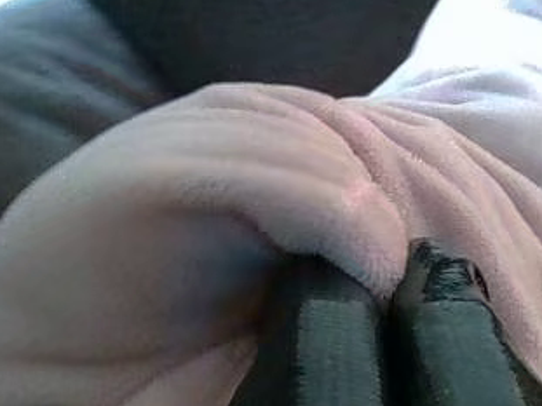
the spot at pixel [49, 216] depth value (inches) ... 4.1
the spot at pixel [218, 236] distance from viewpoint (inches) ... 3.7
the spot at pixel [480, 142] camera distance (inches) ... 6.9
